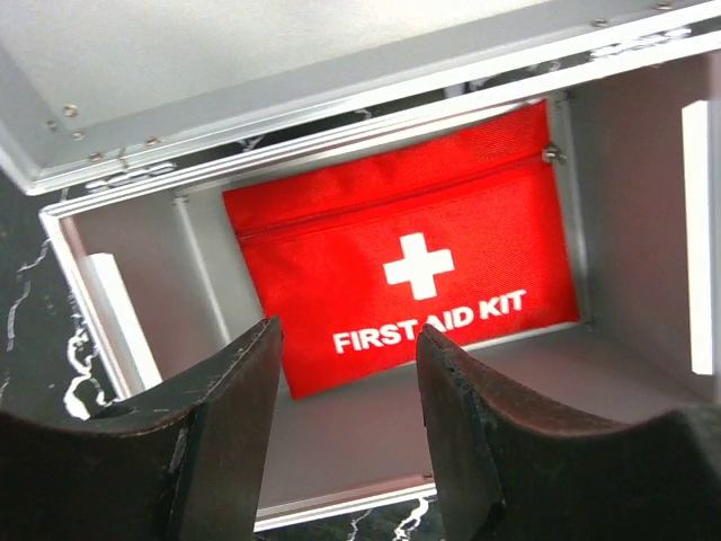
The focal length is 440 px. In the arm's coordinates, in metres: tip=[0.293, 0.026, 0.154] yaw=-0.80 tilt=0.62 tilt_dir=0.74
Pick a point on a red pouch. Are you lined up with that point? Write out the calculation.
Red pouch: at (439, 231)
Spot straight below the gripper: (347, 262)
Gap right in the picture ≈ 0.051 m
Gap up in the picture ≈ 0.017 m
Picture right, in the arm's axes = (cos(yaw), sin(yaw)) = (cos(-0.80), sin(-0.80)) = (0.697, -0.717)
Picture up, in the arm's axes = (-sin(yaw), cos(yaw)) = (0.717, 0.697)
Move = gap right × picture right + gap up × picture up = 0.051 × (0.697, -0.717) + 0.017 × (0.717, 0.697) = (0.048, -0.025) m
New position = tip + move = (0.293, 0.026) + (0.048, -0.025) = (0.341, 0.001) m
Distance to move = √(0.048² + (-0.025)²) = 0.054 m
Lined up (within 0.02 m)? 0.054 ≥ 0.02, so no
